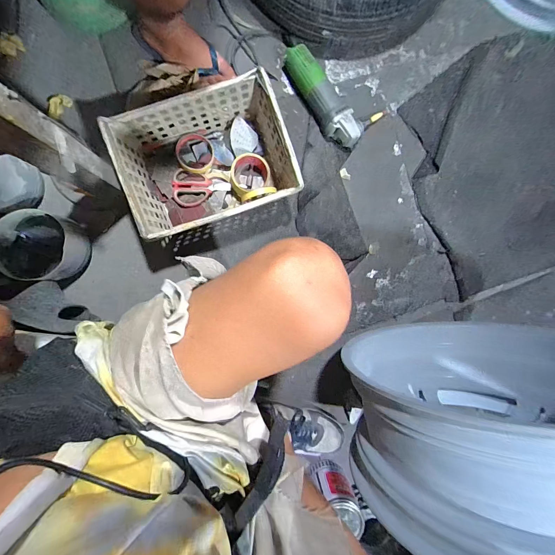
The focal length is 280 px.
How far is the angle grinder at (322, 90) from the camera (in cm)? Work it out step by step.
Endpoints: (289, 47), (353, 146)
Real span ≈ 27.5 cm
Span in pixels = √((353 − 289)² + (146 − 47)²) = 118 px
Distance from the camera = focal length × real span ÷ span in pixels = 280 × 27.5 ÷ 118 = 65.3 cm
